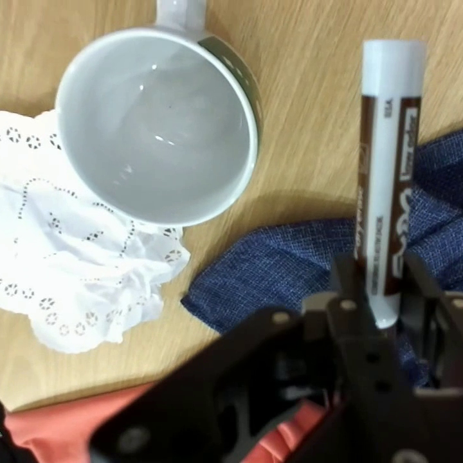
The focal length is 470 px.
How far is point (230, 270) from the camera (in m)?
0.42
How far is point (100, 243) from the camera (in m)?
0.42
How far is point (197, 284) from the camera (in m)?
0.43
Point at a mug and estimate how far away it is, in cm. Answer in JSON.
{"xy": [157, 128], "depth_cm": 35.9}
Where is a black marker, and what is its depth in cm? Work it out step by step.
Location: (385, 173)
Edge pixels: (358, 182), (411, 185)
Size in pixels = √((411 - 358)² + (185 - 182)²) = 53 px
Real size ≈ 1.6 cm
Depth = focal length · real size / size in pixels = 470 · 1.6 / 53 = 14.2 cm
